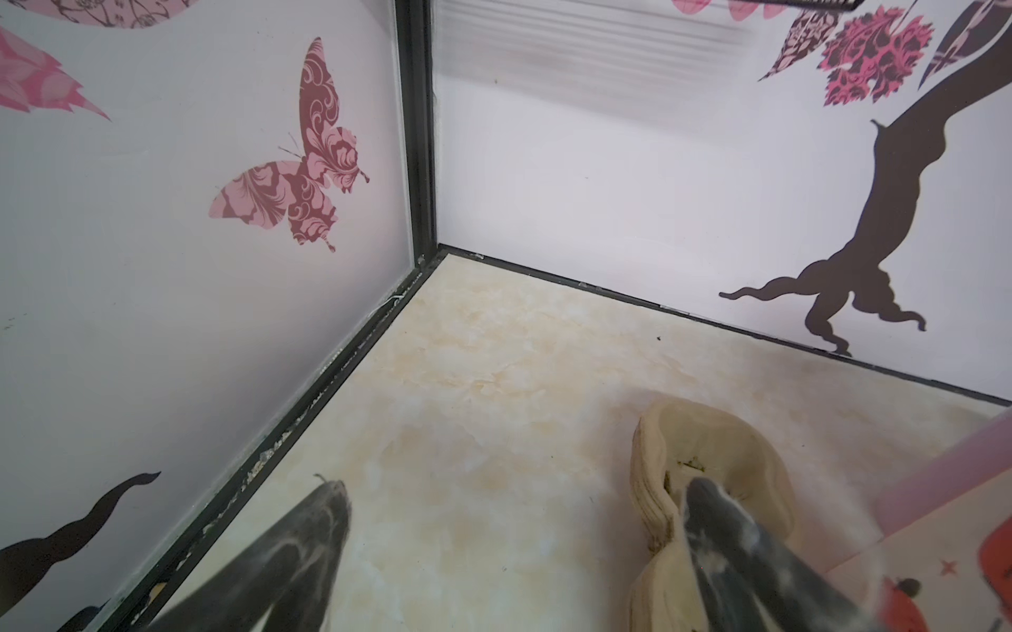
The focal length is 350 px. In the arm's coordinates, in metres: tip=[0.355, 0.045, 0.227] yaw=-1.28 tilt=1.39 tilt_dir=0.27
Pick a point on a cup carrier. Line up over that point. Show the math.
Cup carrier: at (707, 438)
Spot straight below the gripper: below the image
Offset right in the image ≈ 0.183 m
Offset up in the image ≈ 0.124 m
Image right, in the arm's axes = (cos(yaw), sin(yaw)) = (cos(-1.28), sin(-1.28)) = (0.287, -0.958)
Image up, in the arm's axes = (-sin(yaw), cos(yaw)) = (0.958, 0.287)
Move = offset right × image right + offset up × image up = 0.183 × (0.287, -0.958) + 0.124 × (0.958, 0.287) = (0.171, -0.140) m
New position = tip + move = (0.355, 0.045) + (0.171, -0.140) = (0.526, -0.095) m
Length of the move = √(0.171² + (-0.140)²) = 0.221 m
Already lined up (within 0.02 m)? 0.221 ≥ 0.02, so no
